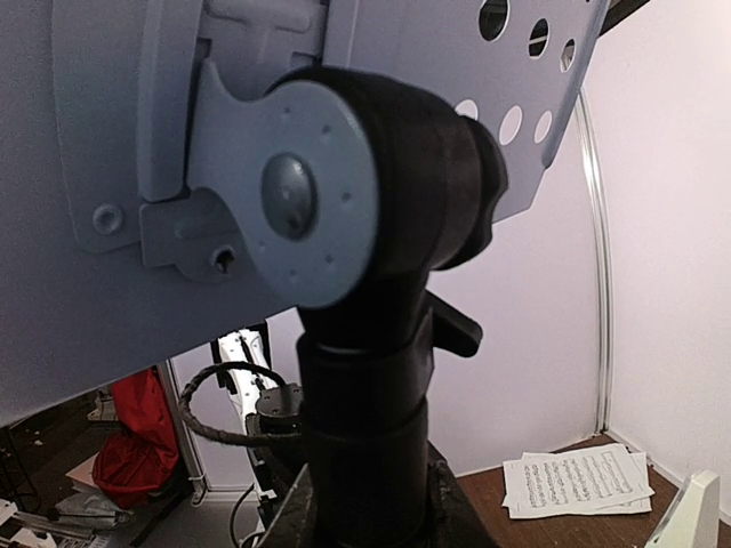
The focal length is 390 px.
I need to know which is nearer the camera, the spot at pixel column 493, row 418 or the spot at pixel column 553, row 53. Reply in plain English. Looks like the spot at pixel column 553, row 53.
I need to know which is nearer the camera, the spot at pixel column 578, row 250 or the spot at pixel column 522, row 185. Reply in plain English. Looks like the spot at pixel column 522, row 185.
I need to know which is nearer the camera, the spot at pixel column 327, row 156 or the spot at pixel column 205, row 296. Reply in plain English. Looks like the spot at pixel column 327, row 156.
What's the z-distance of the spot at pixel column 95, row 30 from the camera? (in centimetres) Reply in plain English. Close to 4.7 centimetres.
